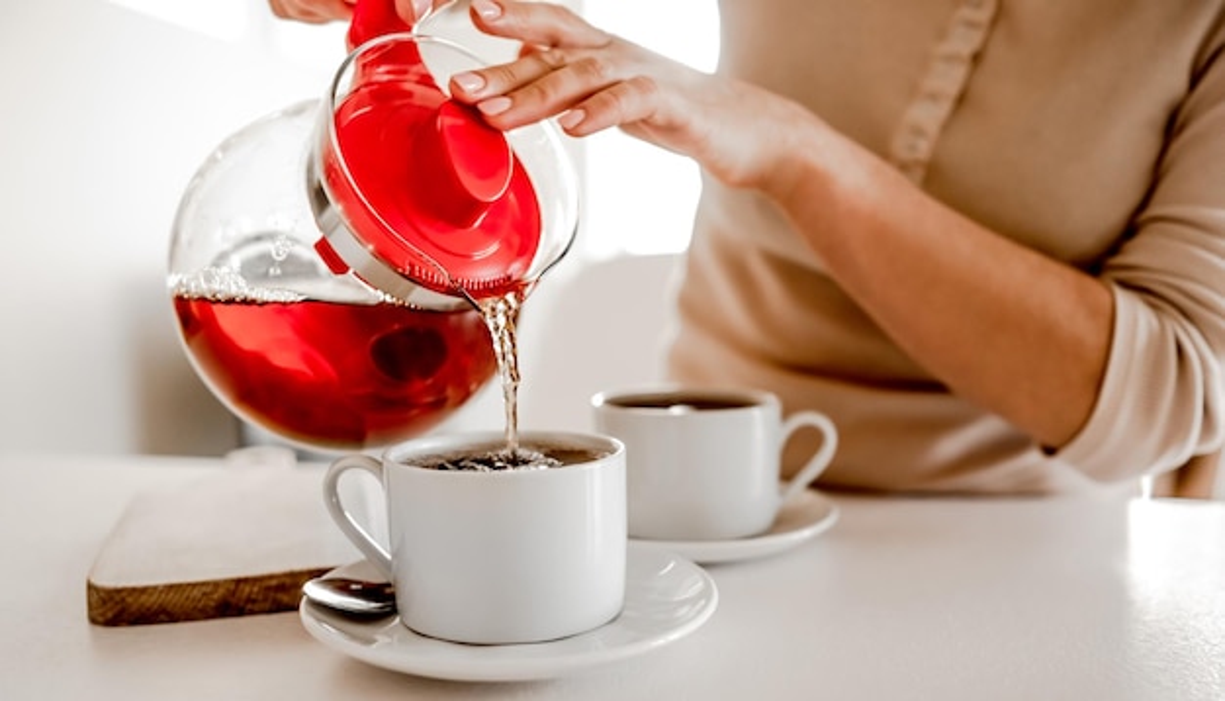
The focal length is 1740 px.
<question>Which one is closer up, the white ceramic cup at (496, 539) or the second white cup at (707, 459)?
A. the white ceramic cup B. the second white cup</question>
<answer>A.</answer>
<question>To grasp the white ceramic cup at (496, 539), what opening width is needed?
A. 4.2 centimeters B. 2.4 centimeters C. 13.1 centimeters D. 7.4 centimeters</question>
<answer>D.</answer>
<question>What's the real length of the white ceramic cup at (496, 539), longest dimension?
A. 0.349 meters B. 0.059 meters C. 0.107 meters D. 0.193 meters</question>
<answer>C.</answer>
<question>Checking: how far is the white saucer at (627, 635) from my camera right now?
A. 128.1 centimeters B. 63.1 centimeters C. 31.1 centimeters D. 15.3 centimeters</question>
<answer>B.</answer>
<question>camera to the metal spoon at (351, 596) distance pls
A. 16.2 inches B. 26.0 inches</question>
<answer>B.</answer>
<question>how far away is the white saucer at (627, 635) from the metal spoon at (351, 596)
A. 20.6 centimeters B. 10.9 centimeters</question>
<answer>B.</answer>
